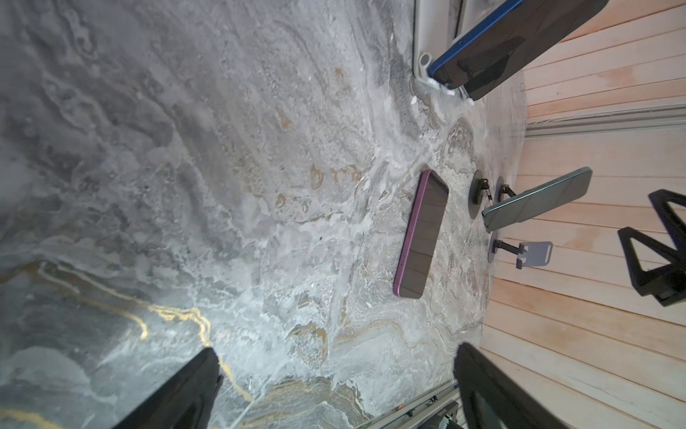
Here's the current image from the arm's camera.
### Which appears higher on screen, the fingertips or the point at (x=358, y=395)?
The fingertips are higher in the picture.

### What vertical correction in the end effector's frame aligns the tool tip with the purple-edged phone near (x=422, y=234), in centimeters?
It's 5.8 cm down in the gripper's frame.

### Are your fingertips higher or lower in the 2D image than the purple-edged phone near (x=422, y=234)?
In the 2D image, the fingertips appear lower than the purple-edged phone near (x=422, y=234).

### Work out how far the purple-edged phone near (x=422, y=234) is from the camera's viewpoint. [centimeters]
Maybe 29.4 cm.

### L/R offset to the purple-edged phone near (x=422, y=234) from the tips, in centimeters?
It comes to 10.9 cm right.

